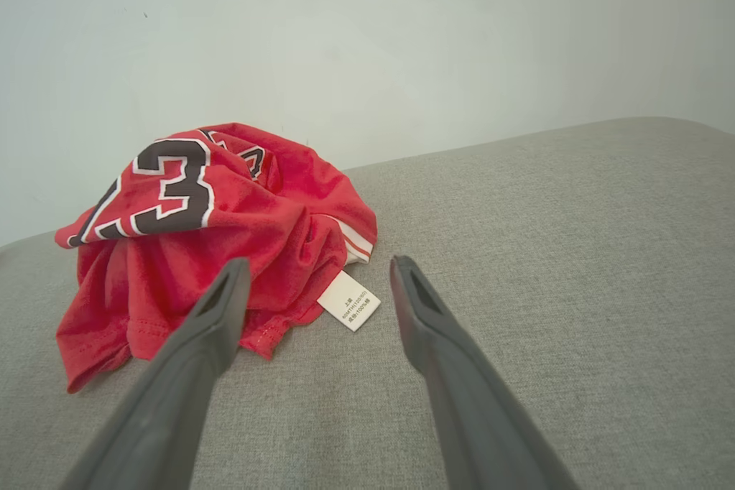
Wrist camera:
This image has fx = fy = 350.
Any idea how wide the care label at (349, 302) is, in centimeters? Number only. 3.3
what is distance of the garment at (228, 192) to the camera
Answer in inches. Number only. 7.7
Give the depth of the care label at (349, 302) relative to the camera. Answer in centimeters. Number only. 22.5
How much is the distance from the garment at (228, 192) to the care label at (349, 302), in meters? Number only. 0.099
